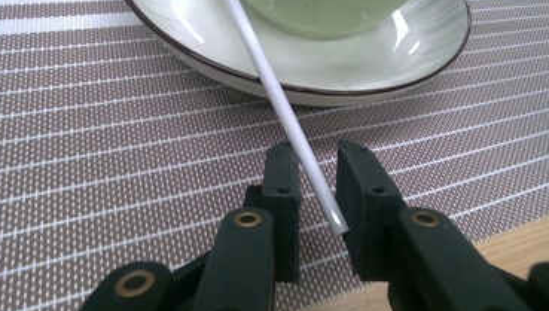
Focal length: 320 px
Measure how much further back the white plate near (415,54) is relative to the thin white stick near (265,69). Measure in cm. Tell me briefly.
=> That's about 7.1 cm.
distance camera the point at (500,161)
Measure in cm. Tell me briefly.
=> The point at (500,161) sits about 15.3 cm away.
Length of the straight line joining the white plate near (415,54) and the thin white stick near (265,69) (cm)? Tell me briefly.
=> About 10.8 cm apart.
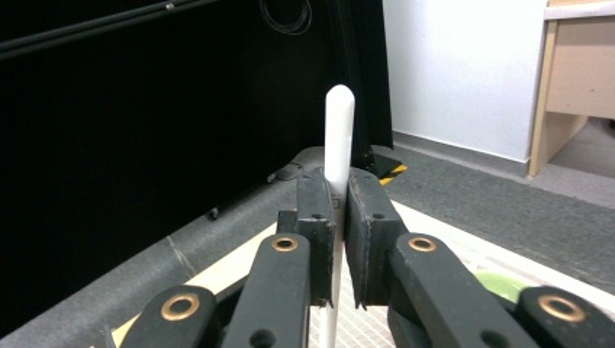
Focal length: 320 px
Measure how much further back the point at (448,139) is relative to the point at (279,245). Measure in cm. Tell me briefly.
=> That's about 158.3 cm.
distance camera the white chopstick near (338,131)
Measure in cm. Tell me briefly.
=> The white chopstick near (338,131) sits about 9.2 cm away.
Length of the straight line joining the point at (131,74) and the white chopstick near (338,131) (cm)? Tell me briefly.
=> About 128.6 cm apart.
